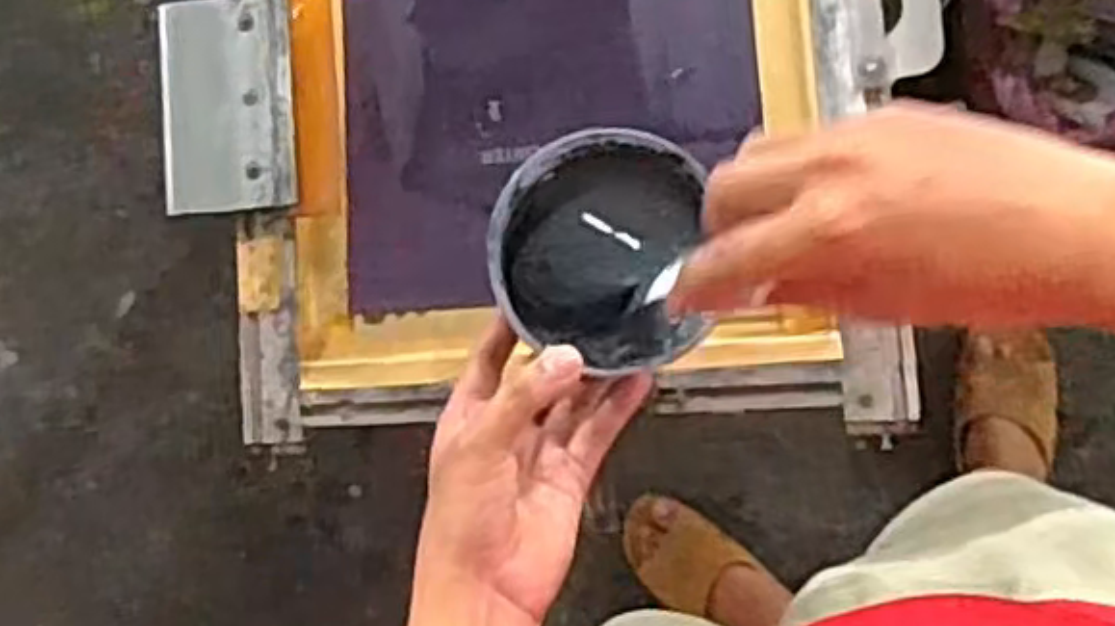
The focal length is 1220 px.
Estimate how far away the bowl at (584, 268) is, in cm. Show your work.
Edges: (596, 128), (596, 377)
True size: about 12.0 cm
Size in the image = 377 - 128 = 249 px
Distance = focal length * true size / size in the image = 1220 * 12.0 / 249 = 58.8 cm
